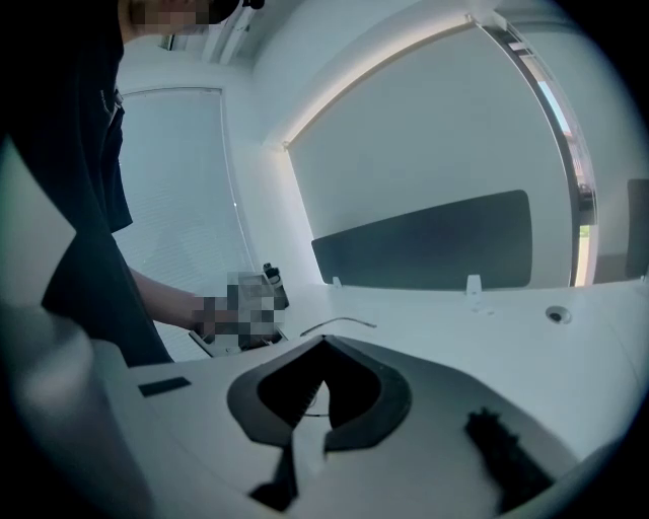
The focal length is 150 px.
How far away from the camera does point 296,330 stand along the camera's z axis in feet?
1.495

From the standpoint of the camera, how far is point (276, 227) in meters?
0.923

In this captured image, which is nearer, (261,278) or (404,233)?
(261,278)

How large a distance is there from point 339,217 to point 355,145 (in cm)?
37.4

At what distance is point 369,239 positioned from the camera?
521 mm

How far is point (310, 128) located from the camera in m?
0.752

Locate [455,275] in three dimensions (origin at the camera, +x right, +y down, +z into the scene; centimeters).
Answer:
(35.1, 4.7, 34.3)

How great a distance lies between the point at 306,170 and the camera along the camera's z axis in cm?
89.1

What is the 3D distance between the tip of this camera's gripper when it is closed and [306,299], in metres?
0.627

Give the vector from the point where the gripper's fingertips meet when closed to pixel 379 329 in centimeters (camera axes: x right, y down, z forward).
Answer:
(13.8, 12.5, 24.0)

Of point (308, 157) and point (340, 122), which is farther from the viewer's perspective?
point (308, 157)

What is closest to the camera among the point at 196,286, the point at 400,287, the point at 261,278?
the point at 261,278

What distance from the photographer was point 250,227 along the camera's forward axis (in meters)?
0.838

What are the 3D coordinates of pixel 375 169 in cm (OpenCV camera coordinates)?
(21.2, -38.1, 59.1)

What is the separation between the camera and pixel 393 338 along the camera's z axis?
0.302 metres

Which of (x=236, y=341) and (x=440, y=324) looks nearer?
(x=236, y=341)

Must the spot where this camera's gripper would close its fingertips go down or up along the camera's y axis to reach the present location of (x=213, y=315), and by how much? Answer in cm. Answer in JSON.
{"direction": "down", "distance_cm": 3.3}

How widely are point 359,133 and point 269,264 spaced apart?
730 mm

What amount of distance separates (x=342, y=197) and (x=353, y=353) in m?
0.785

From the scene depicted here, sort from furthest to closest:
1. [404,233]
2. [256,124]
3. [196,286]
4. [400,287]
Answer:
[256,124] > [196,286] > [400,287] > [404,233]

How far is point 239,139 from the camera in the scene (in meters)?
0.788

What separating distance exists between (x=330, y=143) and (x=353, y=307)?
2.646 ft

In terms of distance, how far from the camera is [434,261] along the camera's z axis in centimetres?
37.8

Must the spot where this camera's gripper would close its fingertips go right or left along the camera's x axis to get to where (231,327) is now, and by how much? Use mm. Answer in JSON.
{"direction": "left", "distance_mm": 132}

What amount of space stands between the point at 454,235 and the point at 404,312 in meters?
0.240

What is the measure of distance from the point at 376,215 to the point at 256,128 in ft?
3.476

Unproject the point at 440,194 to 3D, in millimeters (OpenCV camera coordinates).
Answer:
(404, -227, 446)
